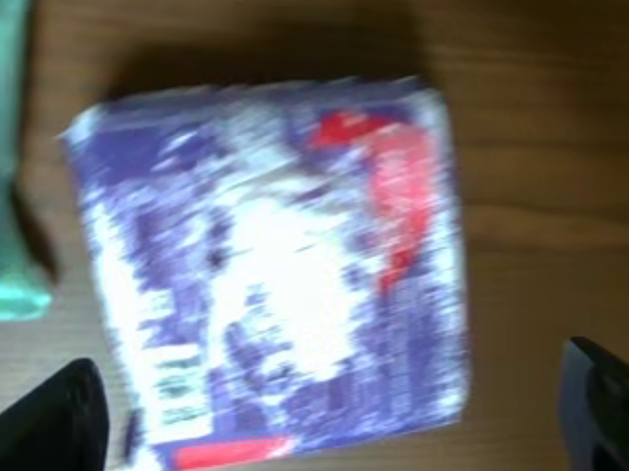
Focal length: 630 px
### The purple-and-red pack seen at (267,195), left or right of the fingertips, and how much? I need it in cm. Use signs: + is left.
+1.5

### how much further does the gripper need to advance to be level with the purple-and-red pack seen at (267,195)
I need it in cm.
10.4

